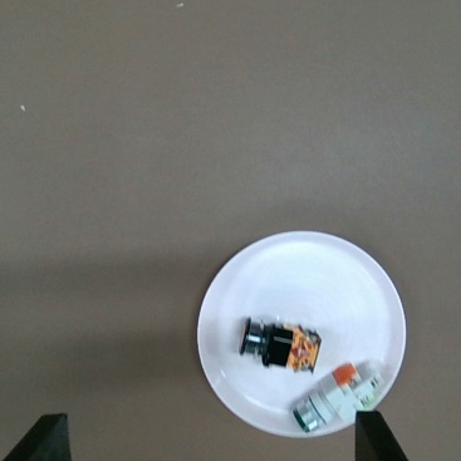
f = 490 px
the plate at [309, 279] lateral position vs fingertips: right: 7.3 centimeters
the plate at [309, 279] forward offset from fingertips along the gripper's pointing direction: 27.7 centimeters
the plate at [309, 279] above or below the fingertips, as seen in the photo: above
